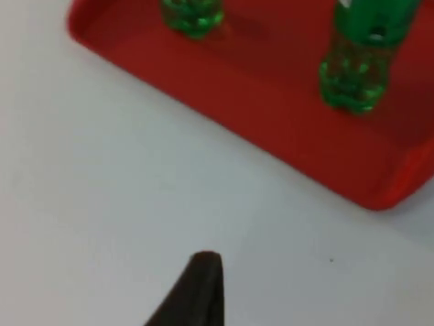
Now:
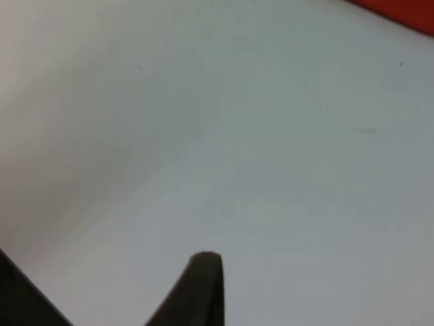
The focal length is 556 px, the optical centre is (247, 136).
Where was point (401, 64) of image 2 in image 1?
[328, 261]
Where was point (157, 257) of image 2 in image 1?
out of view
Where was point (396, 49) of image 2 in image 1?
[319, 233]
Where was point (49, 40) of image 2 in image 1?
out of view
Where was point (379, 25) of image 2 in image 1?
[295, 186]
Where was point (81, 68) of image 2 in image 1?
out of view
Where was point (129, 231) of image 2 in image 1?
out of view
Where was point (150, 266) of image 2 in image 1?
out of view
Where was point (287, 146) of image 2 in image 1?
out of view
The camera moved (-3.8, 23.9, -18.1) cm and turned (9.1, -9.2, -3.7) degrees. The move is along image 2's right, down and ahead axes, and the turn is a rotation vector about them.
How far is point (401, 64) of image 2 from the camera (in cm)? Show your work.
In image 1: (328, 261)
Lens distortion: small
With the camera's turn undone = (328, 261) rotated by (-9.1, 9.2, 3.7) degrees = (417, 374)
Disparity in y = 374 − 64 = 310 px
Pixels from centre = 374 − 136 = 238 px
Depth = (focal length × move down − pixels from centre × move ahead) ÷ disparity = (556 × 23.9 − 238 × (-18.1)) ÷ 310 = (13288.4 − (-4307.8)) ÷ 310 = 17596.2 ÷ 310 = 56.8 cm
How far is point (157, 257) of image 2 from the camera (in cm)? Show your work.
In image 1: out of view, so can't triangulate
Depth ≈ 44.1 cm
